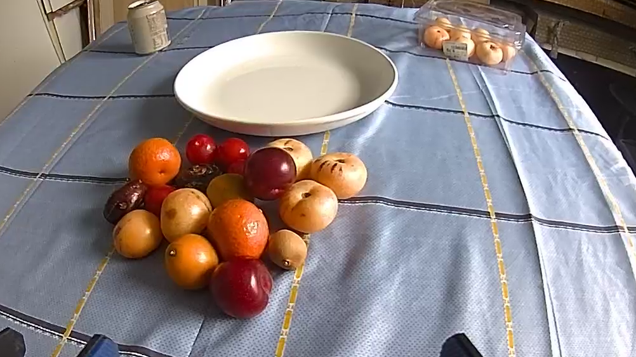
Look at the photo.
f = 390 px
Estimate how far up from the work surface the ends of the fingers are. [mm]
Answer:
Roughly 108 millimetres
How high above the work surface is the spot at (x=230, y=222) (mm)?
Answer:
Roughly 37 millimetres
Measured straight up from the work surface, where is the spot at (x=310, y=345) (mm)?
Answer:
Roughly 0 millimetres
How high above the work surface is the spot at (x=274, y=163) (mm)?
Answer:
Roughly 51 millimetres
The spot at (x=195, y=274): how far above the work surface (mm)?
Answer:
Roughly 22 millimetres
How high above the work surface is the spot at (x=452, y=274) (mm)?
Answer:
Roughly 0 millimetres
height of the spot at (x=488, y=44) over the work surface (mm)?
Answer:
Roughly 33 millimetres
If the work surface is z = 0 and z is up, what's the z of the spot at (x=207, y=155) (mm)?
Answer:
Roughly 20 millimetres
